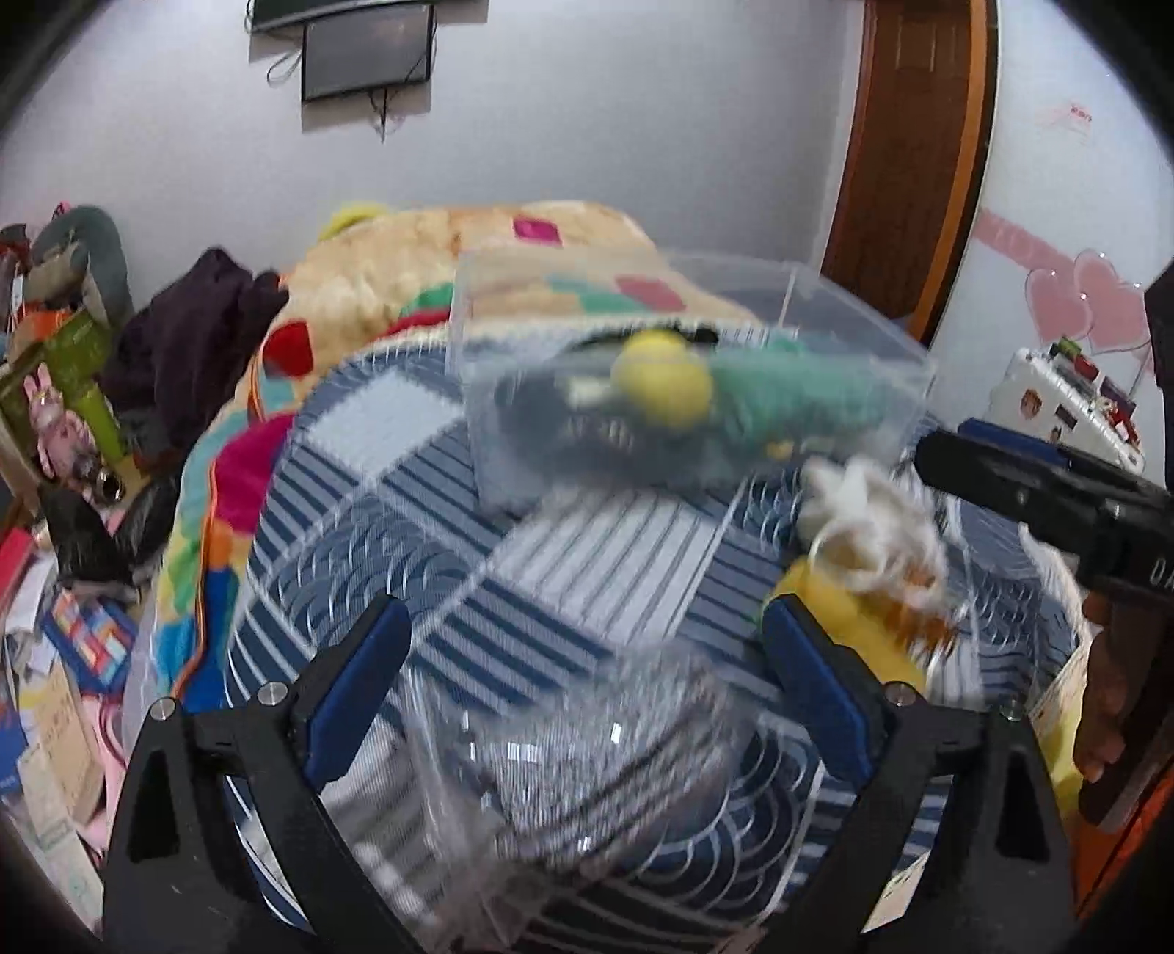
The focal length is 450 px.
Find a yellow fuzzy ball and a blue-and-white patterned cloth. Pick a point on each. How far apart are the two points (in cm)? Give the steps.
Yellow fuzzy ball: pixel (658, 372), depth ≈ 16.0 cm
Blue-and-white patterned cloth: pixel (519, 607), depth ≈ 16.1 cm
Gap across the image ≈ 10.0 cm
Depth gap = 16.1 - 16.0 = 0.1 cm
Total distance = √(gap across the image² + depth gap²) = √(10.0² + 0.1²) = 10.0 cm
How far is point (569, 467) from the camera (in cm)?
18.8
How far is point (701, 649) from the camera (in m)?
0.153
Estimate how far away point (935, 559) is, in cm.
13.7
